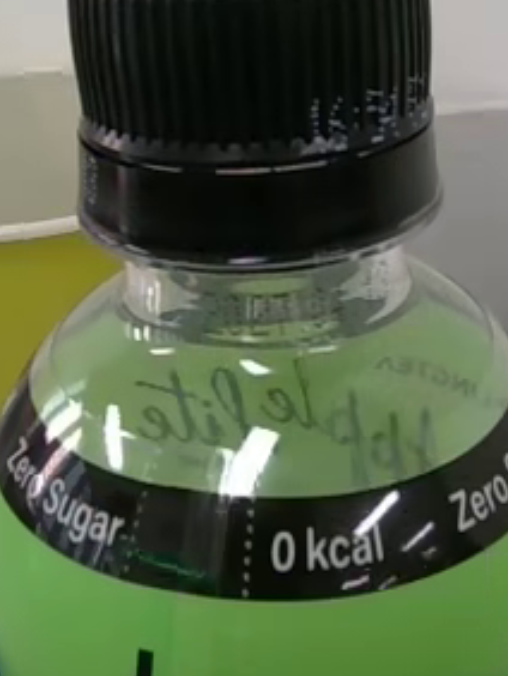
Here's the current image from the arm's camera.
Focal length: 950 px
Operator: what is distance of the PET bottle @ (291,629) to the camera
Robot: 8.5 centimeters
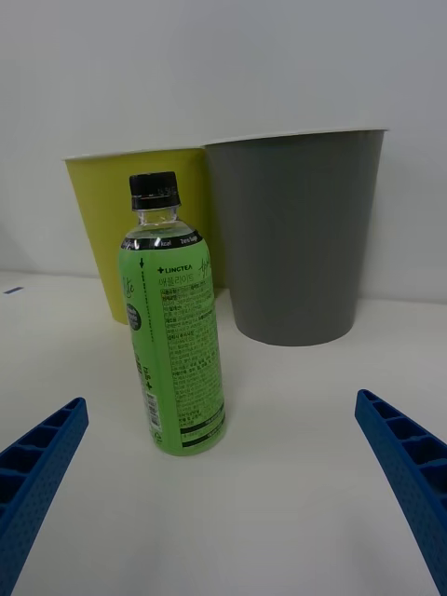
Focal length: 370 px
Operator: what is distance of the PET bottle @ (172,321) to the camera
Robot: 23.7 centimeters
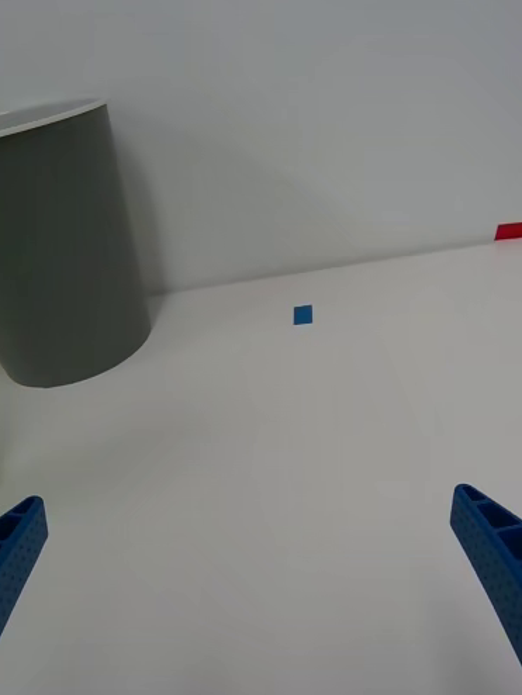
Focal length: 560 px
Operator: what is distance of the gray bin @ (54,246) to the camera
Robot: 45.7 centimeters
